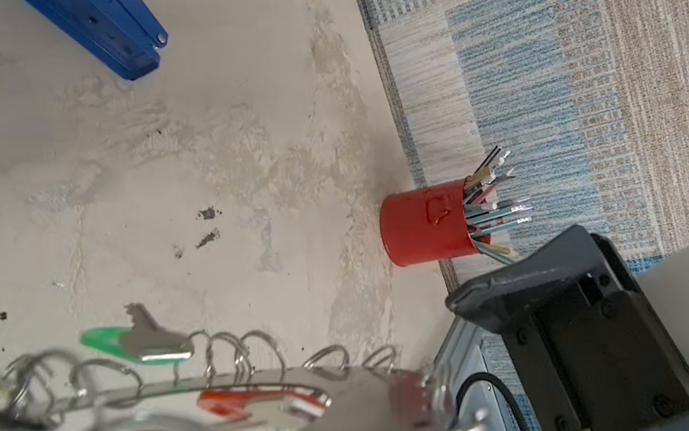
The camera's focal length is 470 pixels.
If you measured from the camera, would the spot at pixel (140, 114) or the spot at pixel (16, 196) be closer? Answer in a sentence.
Between the spot at pixel (140, 114) and the spot at pixel (16, 196), the one more in the foreground is the spot at pixel (16, 196).
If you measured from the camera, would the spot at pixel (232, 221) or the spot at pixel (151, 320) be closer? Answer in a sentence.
Between the spot at pixel (232, 221) and the spot at pixel (151, 320), the one more in the foreground is the spot at pixel (151, 320).
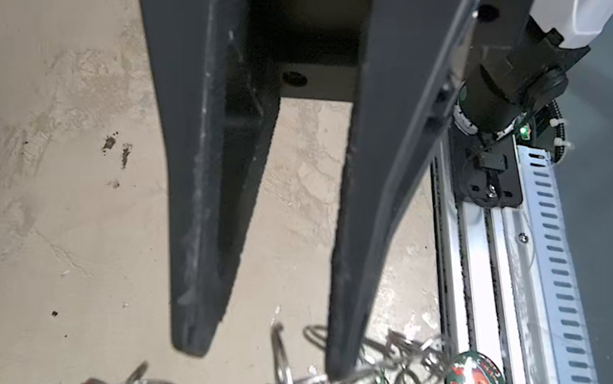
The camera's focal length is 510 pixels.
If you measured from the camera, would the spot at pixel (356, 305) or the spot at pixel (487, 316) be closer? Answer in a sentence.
Between the spot at pixel (356, 305) and the spot at pixel (487, 316), the one more in the foreground is the spot at pixel (356, 305).
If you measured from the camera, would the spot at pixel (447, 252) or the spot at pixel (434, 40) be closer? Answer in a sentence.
Between the spot at pixel (447, 252) and the spot at pixel (434, 40), the one more in the foreground is the spot at pixel (434, 40).
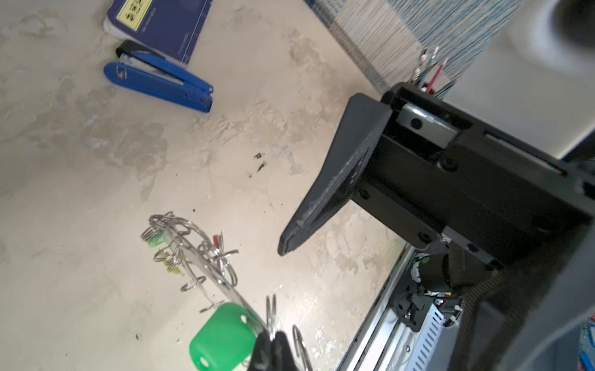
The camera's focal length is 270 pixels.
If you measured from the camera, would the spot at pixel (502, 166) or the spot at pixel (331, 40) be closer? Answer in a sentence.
Between the spot at pixel (502, 166) and the spot at pixel (331, 40), the one more in the foreground is the spot at pixel (502, 166).
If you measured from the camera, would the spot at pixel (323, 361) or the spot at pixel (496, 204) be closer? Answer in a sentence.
Between the spot at pixel (323, 361) and the spot at pixel (496, 204), the one more in the foreground is the spot at pixel (496, 204).
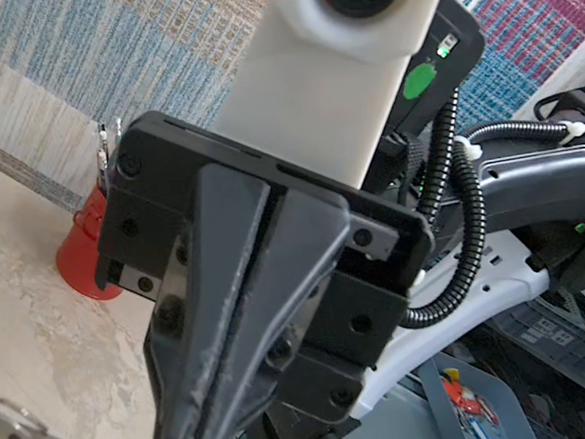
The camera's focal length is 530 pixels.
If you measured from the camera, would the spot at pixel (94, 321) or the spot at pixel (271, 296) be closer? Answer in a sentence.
Between the spot at pixel (94, 321) and the spot at pixel (271, 296), the one more in the foreground is the spot at pixel (271, 296).
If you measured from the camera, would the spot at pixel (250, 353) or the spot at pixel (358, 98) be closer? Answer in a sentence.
Between the spot at pixel (250, 353) and the spot at pixel (358, 98), the one more in the foreground is the spot at pixel (250, 353).
